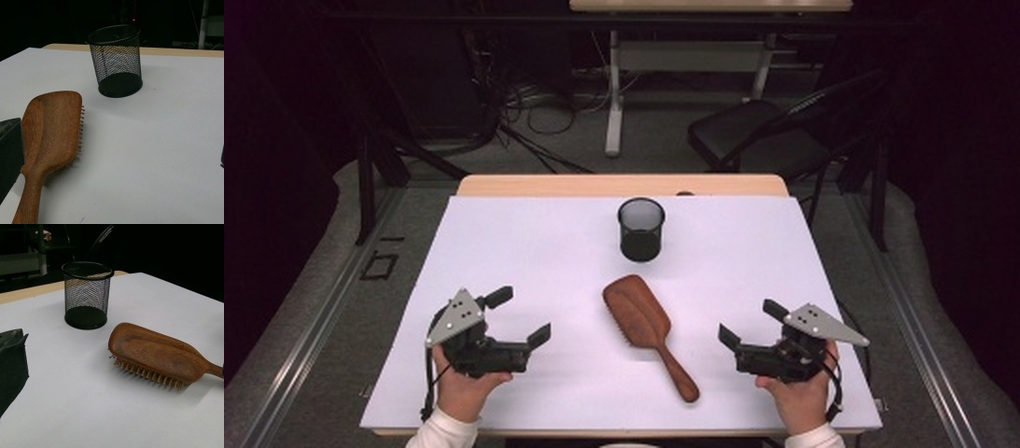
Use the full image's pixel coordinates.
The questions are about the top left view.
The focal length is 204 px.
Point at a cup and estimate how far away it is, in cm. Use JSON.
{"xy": [116, 60], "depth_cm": 31.1}
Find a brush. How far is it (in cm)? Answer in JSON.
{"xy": [48, 135], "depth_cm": 23.1}
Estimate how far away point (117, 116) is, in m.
0.310
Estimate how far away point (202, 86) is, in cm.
33.3
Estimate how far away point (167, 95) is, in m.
0.330
